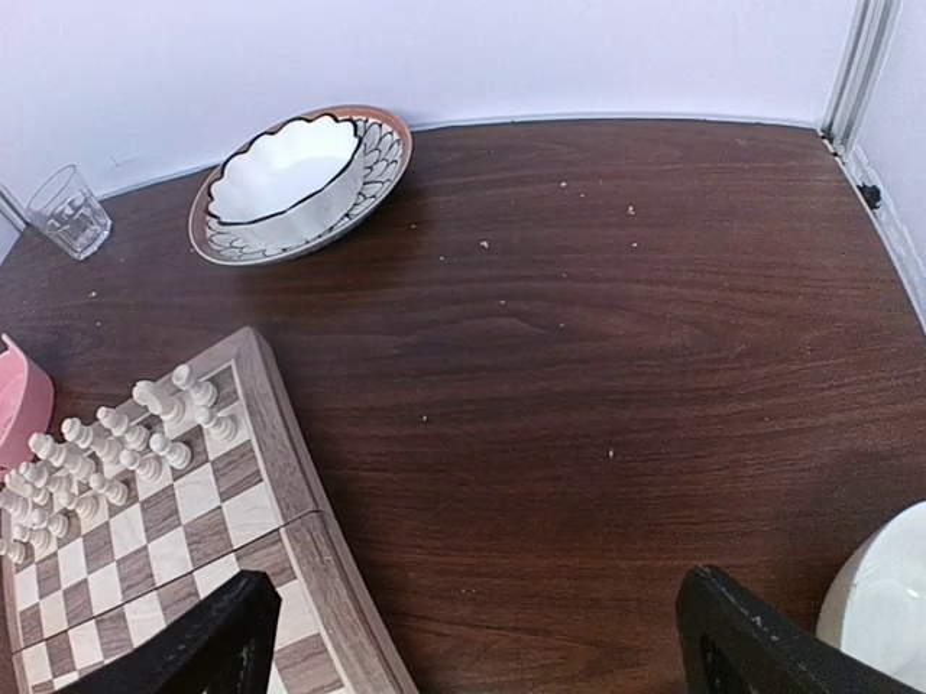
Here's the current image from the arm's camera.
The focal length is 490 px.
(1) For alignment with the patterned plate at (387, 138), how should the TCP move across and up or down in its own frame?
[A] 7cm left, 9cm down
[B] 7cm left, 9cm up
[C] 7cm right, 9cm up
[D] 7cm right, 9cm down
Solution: B
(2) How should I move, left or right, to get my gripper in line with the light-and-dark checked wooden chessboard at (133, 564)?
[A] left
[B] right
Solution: A
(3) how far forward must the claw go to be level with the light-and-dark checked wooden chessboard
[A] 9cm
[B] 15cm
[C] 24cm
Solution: A
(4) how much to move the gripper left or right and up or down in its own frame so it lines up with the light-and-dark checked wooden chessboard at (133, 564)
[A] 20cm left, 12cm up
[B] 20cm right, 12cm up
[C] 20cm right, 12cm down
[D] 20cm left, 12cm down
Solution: D
